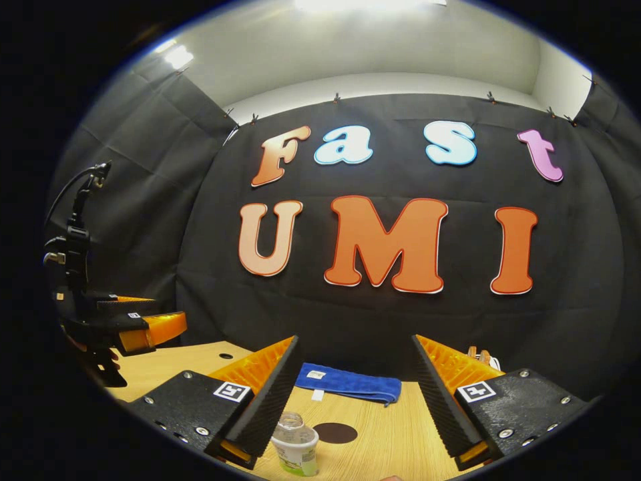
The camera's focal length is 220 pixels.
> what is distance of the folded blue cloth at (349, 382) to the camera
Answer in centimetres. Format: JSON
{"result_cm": 49.3}
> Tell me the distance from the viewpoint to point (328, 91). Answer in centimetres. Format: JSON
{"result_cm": 114.7}
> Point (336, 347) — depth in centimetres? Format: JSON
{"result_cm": 59.3}
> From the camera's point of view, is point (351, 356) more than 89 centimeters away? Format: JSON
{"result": false}
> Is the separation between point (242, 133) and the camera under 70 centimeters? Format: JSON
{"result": false}
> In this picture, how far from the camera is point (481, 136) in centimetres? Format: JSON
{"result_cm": 57.0}
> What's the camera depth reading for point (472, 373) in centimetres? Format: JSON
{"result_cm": 6.8}
